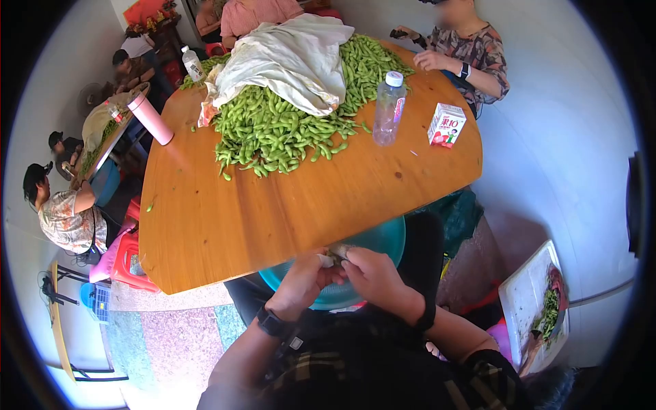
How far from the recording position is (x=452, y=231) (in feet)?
3.557

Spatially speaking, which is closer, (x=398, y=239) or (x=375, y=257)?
(x=375, y=257)

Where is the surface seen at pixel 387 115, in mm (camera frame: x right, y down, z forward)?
(132, -185, 396)

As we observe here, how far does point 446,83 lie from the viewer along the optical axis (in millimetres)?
609

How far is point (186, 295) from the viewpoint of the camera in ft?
3.528

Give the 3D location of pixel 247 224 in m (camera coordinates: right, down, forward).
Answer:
(-0.157, 0.042, 0.412)

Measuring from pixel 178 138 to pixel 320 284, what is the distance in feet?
2.159

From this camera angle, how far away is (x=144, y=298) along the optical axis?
1.021 m

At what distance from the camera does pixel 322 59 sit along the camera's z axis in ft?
1.483

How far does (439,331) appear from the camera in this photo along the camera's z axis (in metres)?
0.259

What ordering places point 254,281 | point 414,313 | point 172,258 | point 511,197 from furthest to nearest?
point 511,197, point 254,281, point 172,258, point 414,313

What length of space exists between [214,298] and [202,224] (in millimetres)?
905

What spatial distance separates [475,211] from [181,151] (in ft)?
5.104

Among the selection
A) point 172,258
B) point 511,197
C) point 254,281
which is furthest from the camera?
point 511,197

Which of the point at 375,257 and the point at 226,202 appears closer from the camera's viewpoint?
the point at 375,257

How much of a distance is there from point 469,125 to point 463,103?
0.422 ft

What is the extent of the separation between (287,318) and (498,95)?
3.273 feet

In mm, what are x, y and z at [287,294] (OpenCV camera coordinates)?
(-55, 138, 297)

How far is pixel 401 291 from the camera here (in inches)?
11.23

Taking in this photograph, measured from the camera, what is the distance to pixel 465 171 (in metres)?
0.429

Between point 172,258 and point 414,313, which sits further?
point 172,258

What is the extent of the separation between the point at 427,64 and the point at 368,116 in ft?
1.228

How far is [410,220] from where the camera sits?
53.1 cm
